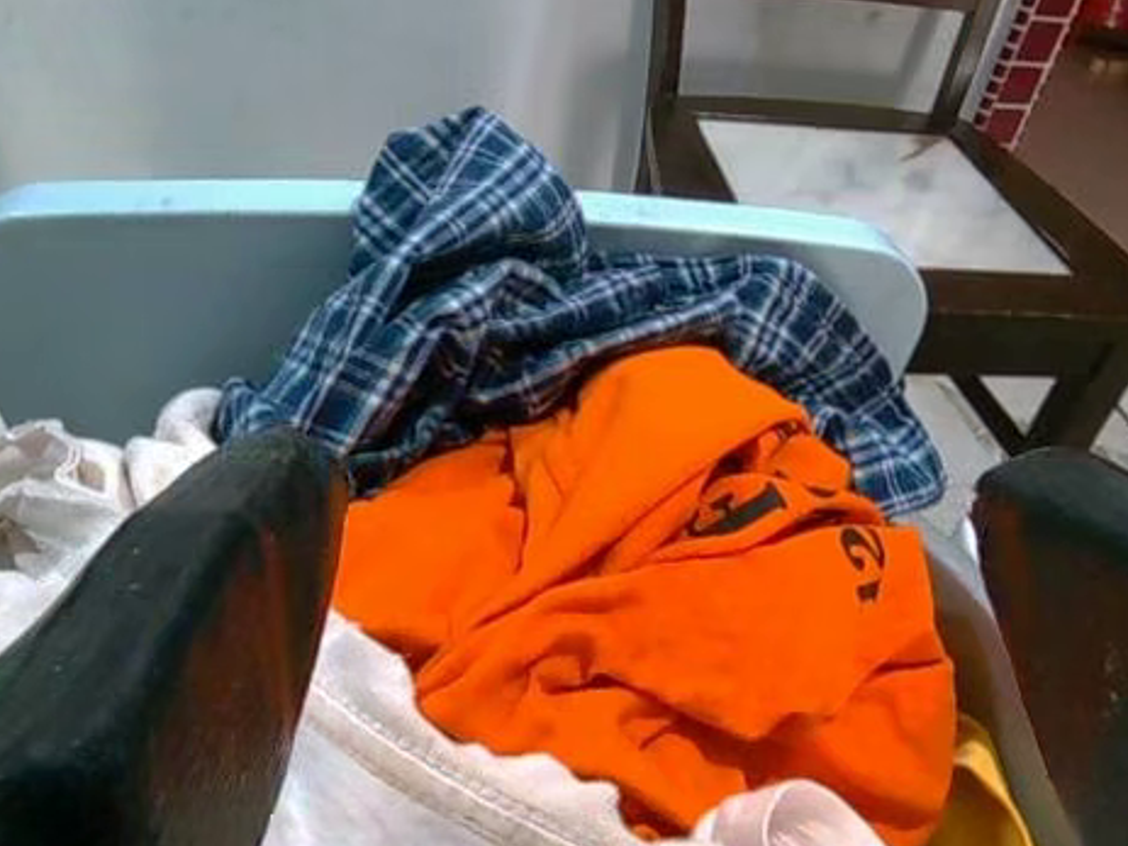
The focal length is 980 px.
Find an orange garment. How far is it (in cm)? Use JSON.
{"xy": [644, 586], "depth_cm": 22.5}
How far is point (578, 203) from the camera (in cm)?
34.9
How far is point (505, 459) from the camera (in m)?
0.303
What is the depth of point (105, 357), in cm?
37.7
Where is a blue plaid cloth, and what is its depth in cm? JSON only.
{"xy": [476, 305], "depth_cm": 28.9}
